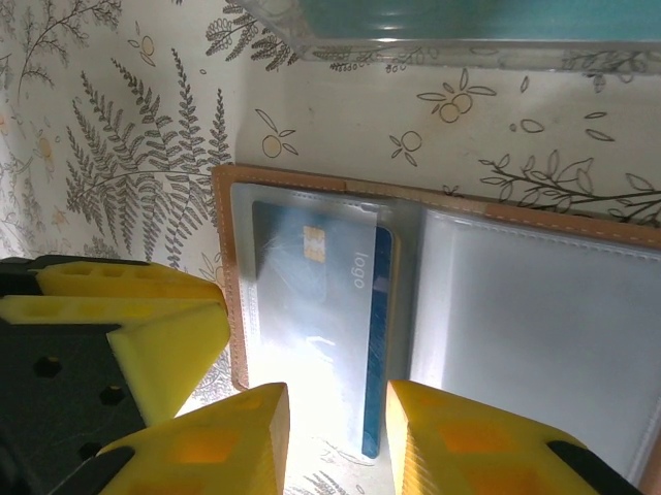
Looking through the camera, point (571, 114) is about 9.0 cm away.
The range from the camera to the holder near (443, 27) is 9.4 cm.
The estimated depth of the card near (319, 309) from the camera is 13.5 cm.
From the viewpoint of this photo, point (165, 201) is 18.6 cm away.
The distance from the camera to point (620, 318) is 8.8 cm.
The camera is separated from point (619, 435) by 9.6 cm.
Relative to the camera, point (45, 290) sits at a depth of 13.7 cm.
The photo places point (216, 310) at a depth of 13.2 cm.
